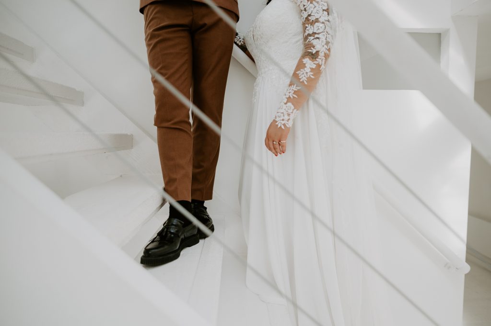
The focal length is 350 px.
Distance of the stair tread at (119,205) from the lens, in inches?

49.2 in

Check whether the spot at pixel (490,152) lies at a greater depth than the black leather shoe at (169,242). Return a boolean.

false

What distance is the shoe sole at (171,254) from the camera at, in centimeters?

126.5 cm

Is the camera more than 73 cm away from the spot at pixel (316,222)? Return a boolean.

true

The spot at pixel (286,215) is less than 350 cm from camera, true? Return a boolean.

true

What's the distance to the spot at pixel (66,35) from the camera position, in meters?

1.893 m

